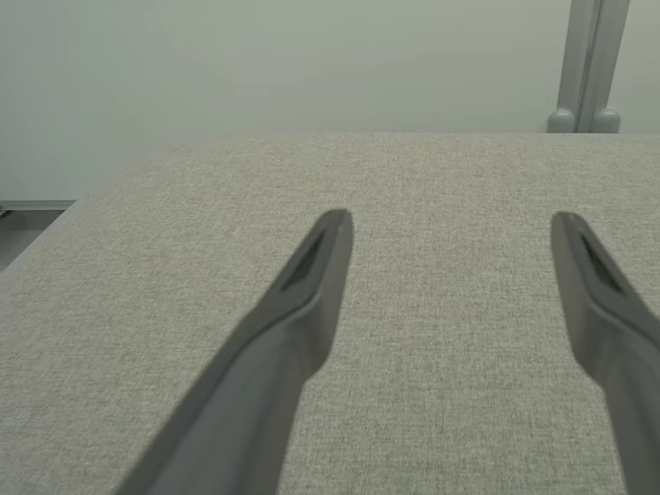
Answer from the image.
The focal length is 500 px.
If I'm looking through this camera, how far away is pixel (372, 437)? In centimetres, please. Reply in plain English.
The depth is 20.4 cm.
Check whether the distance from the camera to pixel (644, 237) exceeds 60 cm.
no
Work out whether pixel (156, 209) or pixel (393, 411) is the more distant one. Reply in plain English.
Probably pixel (156, 209).
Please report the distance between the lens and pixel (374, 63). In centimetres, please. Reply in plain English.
It's roughly 68.8 cm from the lens.
